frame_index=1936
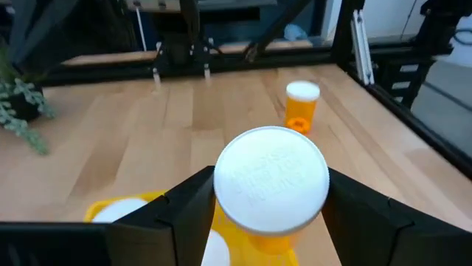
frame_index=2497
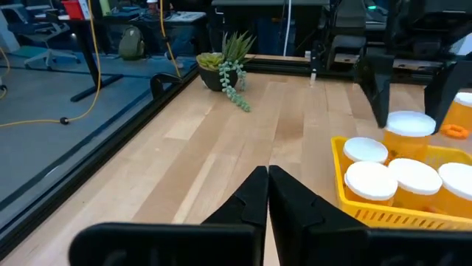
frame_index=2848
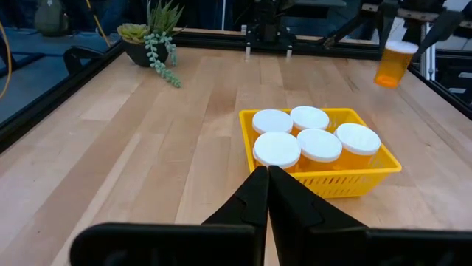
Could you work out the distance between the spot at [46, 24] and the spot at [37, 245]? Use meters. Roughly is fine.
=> 3.61
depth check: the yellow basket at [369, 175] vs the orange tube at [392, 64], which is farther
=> orange tube
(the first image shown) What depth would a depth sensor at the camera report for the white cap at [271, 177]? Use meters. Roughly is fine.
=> 0.09
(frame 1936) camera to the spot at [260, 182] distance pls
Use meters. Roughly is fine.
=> 0.09
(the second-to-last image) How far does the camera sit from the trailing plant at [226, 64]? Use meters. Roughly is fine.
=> 0.53
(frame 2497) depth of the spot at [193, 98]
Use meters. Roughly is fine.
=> 0.55
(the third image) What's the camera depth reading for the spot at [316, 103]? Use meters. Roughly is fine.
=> 0.44
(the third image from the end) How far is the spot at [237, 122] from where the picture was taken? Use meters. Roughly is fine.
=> 0.38
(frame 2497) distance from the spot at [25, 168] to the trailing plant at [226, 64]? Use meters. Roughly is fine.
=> 1.82
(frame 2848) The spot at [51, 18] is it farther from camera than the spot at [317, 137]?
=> Yep.
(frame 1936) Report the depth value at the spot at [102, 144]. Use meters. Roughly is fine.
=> 0.35
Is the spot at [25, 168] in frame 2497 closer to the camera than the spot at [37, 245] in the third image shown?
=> Nope.
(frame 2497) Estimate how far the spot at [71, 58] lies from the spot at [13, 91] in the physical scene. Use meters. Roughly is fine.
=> 1.00
